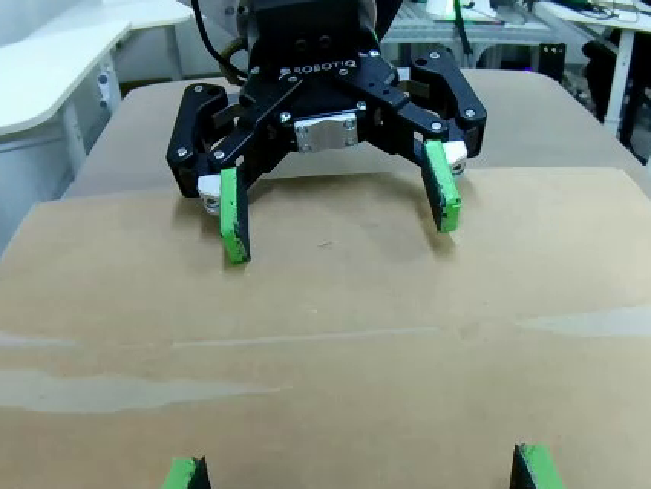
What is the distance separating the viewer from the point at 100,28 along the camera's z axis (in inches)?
41.37

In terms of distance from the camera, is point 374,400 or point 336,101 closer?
point 374,400

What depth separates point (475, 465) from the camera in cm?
15.0

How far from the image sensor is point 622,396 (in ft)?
0.542

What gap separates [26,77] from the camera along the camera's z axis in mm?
825

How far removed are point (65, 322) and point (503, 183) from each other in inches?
8.73

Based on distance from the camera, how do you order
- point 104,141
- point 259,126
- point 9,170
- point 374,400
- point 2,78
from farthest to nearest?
point 9,170 → point 2,78 → point 104,141 → point 259,126 → point 374,400

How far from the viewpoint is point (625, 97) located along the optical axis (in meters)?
1.806

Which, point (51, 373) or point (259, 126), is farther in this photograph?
point (259, 126)

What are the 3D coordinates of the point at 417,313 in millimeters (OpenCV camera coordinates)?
(34, 25, 203)

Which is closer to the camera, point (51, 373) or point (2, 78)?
point (51, 373)

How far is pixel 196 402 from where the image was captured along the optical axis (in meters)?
0.173

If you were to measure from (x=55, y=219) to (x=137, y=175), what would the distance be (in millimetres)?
263

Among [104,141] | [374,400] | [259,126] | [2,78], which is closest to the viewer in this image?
[374,400]

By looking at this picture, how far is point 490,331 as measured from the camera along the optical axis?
19.4 cm

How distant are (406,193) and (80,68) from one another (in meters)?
0.754

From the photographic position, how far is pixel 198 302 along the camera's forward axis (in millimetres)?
212

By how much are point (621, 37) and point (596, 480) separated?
187.3 centimetres

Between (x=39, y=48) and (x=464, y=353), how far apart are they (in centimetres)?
111.5

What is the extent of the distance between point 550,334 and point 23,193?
1925mm

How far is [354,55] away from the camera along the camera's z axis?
0.267 metres

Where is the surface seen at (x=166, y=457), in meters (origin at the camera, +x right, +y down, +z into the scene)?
(-0.049, 0.064, 0.155)

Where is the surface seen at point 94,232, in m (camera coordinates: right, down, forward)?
(-0.113, -0.008, 0.256)
